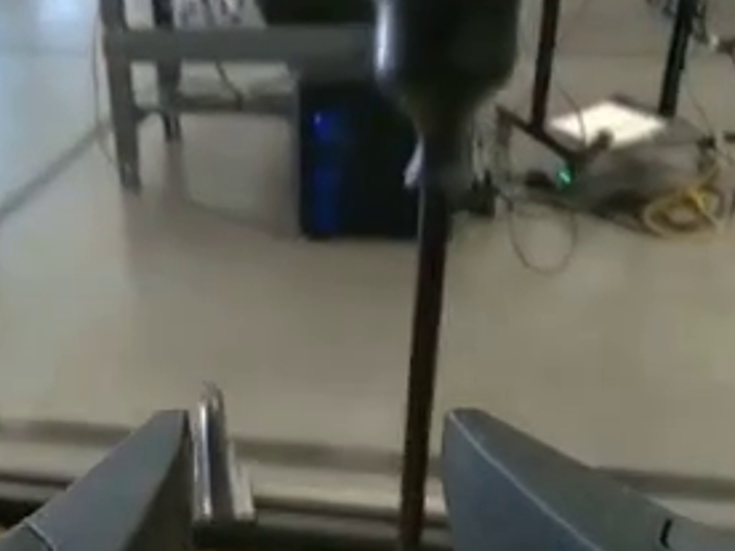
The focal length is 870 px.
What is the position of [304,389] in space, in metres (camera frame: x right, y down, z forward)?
(-0.144, 0.255, 1.916)

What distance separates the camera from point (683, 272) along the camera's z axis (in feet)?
8.089

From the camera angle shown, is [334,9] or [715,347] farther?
[334,9]

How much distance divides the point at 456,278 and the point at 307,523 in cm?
213.2

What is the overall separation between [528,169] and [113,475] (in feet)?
9.894

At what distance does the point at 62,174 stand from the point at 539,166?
1.690 metres

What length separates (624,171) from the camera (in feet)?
9.857

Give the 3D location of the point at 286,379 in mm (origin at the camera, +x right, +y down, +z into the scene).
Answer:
(-190, 237, 1957)

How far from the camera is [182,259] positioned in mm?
2496

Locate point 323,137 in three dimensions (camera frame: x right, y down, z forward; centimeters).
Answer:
(-13.5, -39.6, 250.5)

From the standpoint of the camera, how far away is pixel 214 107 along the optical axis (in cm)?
293.7

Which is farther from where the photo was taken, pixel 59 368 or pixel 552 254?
pixel 552 254

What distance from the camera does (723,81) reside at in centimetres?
373.5

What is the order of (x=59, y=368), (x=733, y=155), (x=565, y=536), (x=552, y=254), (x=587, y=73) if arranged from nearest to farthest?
(x=565, y=536)
(x=59, y=368)
(x=552, y=254)
(x=733, y=155)
(x=587, y=73)

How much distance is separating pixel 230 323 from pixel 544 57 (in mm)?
1646

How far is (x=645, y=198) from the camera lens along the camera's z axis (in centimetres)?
287.3

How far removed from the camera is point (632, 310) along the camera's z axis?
2284mm

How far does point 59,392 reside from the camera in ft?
6.105

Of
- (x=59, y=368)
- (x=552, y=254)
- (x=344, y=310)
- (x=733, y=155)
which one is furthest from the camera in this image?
(x=733, y=155)

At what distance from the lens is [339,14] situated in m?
2.715

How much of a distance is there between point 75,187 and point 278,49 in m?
0.915

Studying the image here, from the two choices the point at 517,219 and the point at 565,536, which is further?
the point at 517,219

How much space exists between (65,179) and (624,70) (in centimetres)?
232.2
